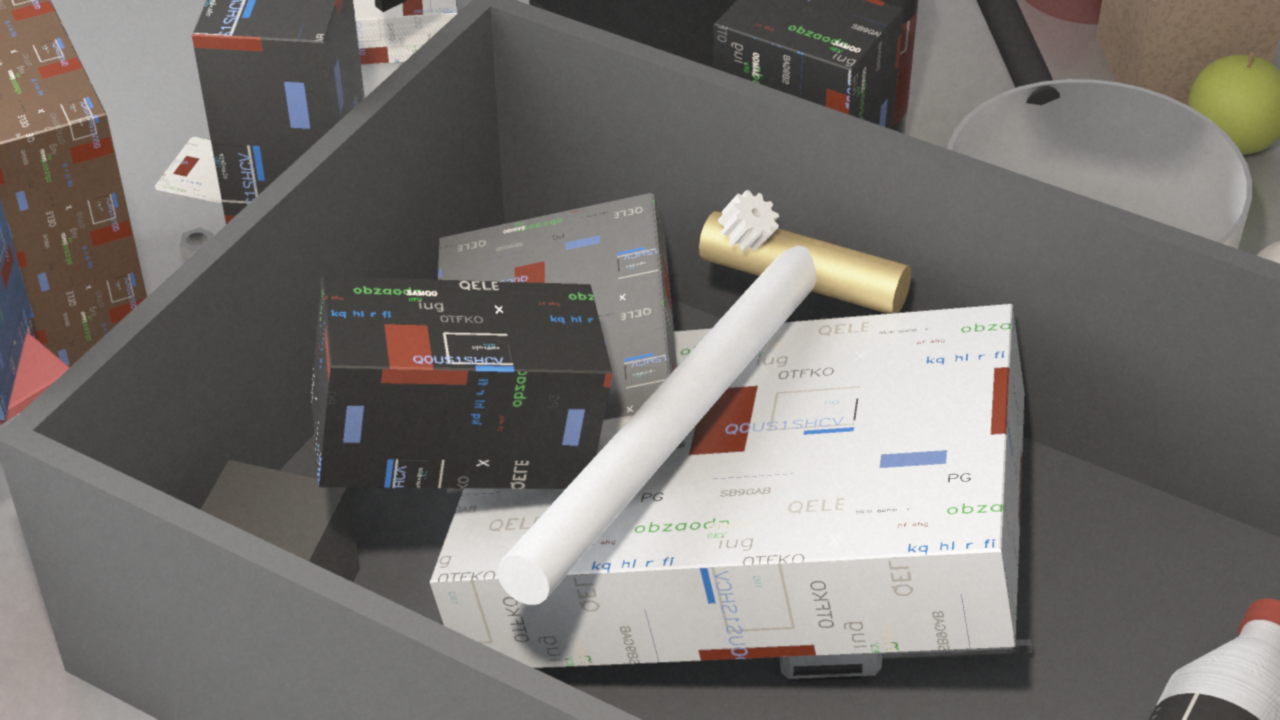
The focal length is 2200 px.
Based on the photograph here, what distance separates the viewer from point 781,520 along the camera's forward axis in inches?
39.81

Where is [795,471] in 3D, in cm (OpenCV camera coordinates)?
(7.4, 5.3, 104.0)

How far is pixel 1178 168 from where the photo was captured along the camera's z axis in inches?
51.00

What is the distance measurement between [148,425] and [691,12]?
0.566 meters

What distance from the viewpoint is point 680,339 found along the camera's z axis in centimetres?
115.6

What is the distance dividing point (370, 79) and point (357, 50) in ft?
0.837

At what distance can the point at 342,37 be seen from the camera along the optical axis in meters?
1.158

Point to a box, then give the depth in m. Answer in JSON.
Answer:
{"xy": [457, 383], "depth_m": 0.973}

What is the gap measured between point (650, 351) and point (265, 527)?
20.9 cm

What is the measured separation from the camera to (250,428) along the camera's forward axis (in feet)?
3.782

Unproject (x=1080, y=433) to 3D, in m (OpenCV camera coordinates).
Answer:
(0.238, 0.040, 1.186)

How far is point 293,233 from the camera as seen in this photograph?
44.14 inches

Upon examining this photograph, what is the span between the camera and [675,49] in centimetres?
145.5

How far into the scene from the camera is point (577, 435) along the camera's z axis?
39.54 inches

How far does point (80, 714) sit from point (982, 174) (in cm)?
52.4

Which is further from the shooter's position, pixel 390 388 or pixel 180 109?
pixel 180 109

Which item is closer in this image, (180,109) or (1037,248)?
(1037,248)
